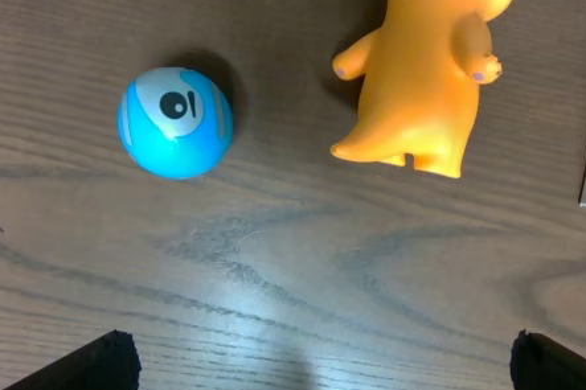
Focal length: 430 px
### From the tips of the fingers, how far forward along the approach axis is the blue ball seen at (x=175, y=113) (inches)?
About 5.2 inches.

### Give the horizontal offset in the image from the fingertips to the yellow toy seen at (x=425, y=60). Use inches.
Maybe 2.0 inches to the right.

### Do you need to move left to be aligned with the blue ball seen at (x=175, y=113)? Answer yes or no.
Yes

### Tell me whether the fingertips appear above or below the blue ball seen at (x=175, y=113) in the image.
In the image, the fingertips are below the blue ball seen at (x=175, y=113).

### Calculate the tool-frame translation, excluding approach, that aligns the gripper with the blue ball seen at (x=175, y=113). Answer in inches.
It's 2.7 inches to the left and 0.8 inches up.

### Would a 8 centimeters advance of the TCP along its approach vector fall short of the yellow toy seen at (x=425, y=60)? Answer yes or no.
Yes

